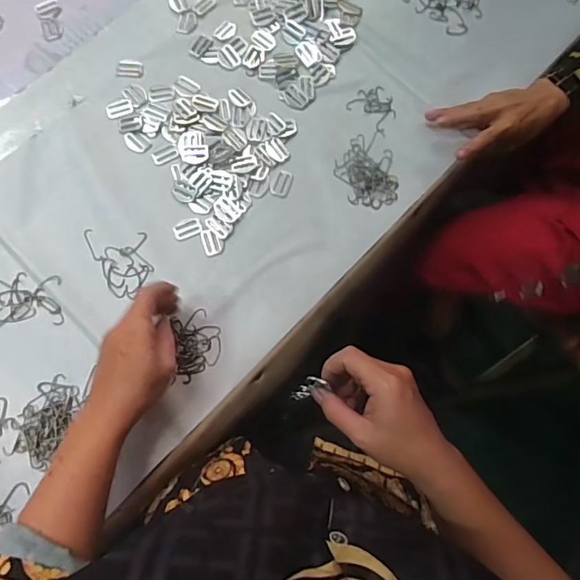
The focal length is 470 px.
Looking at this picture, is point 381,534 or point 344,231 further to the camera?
point 344,231

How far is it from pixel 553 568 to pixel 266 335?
1.088 feet

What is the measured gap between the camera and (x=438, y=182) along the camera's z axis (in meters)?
0.573

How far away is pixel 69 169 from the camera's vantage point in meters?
0.566

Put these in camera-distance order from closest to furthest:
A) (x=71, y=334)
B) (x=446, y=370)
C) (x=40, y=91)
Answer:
(x=71, y=334) < (x=40, y=91) < (x=446, y=370)

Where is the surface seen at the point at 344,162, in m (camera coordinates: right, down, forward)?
(0.066, -0.156, 0.576)

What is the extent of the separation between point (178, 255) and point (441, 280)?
42.9cm

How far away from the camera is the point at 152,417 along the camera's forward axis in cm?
50.7

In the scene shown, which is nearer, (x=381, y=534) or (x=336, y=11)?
(x=381, y=534)

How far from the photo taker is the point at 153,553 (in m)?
0.279

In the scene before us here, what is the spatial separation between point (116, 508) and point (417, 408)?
32.6 cm

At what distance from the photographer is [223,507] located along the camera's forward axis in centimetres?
33.3

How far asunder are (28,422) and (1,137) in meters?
0.342

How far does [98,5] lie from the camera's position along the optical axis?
24.58 inches

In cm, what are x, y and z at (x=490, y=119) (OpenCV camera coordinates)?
(23.6, -20.0, 55.2)

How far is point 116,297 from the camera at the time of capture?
0.526 metres

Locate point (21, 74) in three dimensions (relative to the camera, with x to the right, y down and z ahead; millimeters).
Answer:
(-340, -273, 595)

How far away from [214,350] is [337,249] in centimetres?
18.3

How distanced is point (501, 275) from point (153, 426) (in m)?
0.505

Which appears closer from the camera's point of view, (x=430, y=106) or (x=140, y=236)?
(x=140, y=236)

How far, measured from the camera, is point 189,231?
0.549m

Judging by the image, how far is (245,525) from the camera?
0.314 meters

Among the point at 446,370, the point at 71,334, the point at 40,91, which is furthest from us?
the point at 446,370
